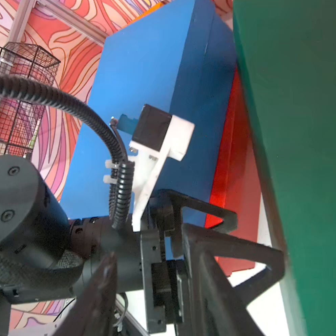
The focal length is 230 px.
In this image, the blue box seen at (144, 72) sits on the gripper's left.
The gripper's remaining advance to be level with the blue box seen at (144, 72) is 28.5 cm.
